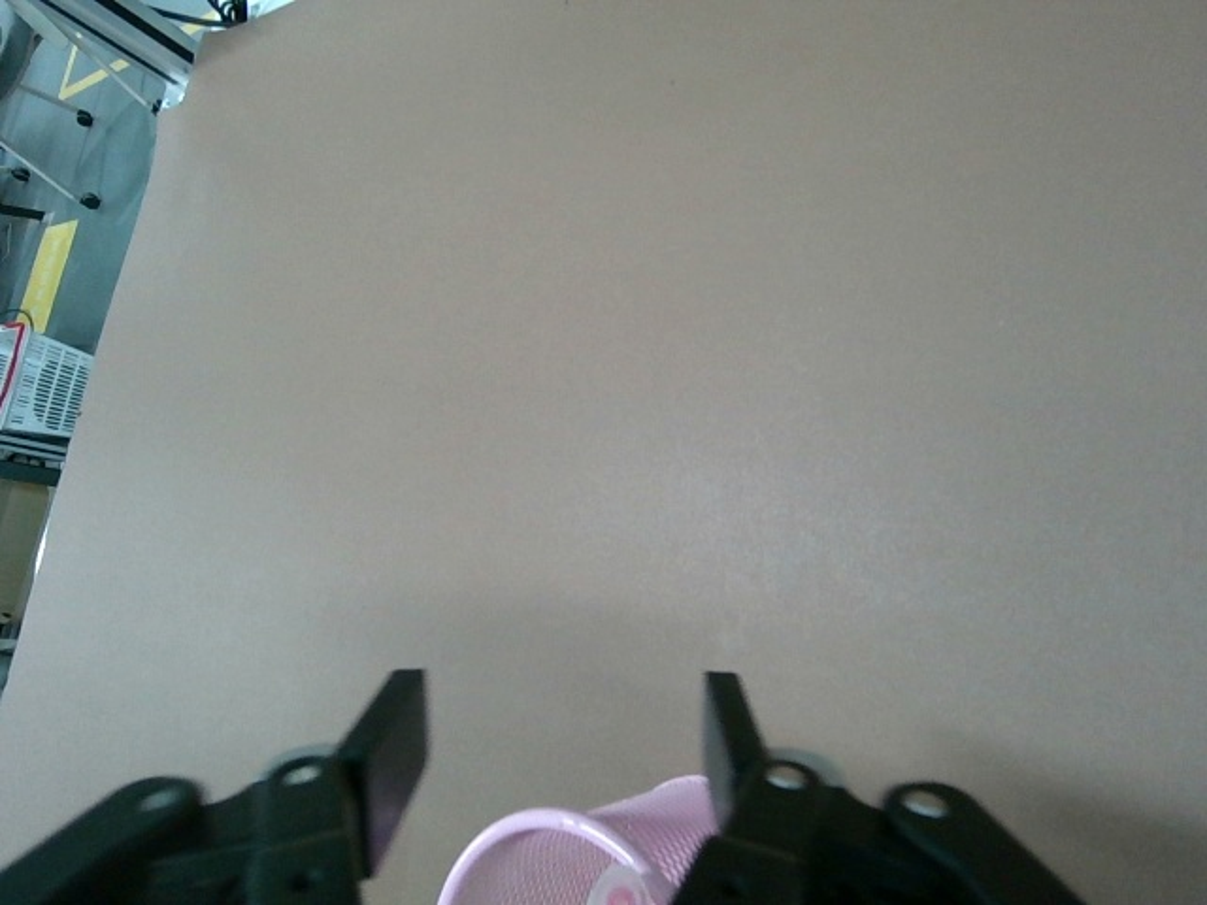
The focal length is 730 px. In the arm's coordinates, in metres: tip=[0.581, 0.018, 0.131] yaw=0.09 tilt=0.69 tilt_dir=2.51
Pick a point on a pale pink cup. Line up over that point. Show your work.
Pale pink cup: at (568, 858)
Where the gripper would land: (775, 727)
Offset right in the picture ≈ -0.045 m
Offset up in the picture ≈ -0.037 m
Picture right, in the arm's axes = (cos(yaw), sin(yaw)) = (cos(0.09), sin(0.09)) = (0.996, 0.090)
Picture up, in the arm's axes = (-sin(yaw), cos(yaw)) = (-0.090, 0.996)
Move = offset right · picture right + offset up · picture up = -0.045 · (0.996, 0.090) + (-0.037) · (-0.090, 0.996) = (-0.041, -0.041) m
Goal = tip + move = (0.581, 0.018) + (-0.041, -0.041) = (0.540, -0.023) m
Distance to move = √((-0.041)² + (-0.041)²) = 0.058 m
Lined up to begin with (within 0.02 m)? 0.058 ≥ 0.02, so no
